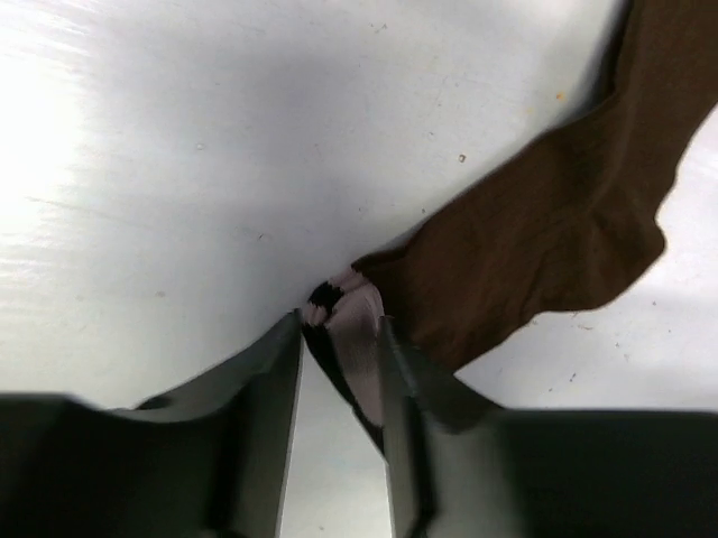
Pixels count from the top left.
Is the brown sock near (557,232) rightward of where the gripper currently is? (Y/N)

Y

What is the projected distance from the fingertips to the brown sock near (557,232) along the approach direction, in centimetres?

4.9

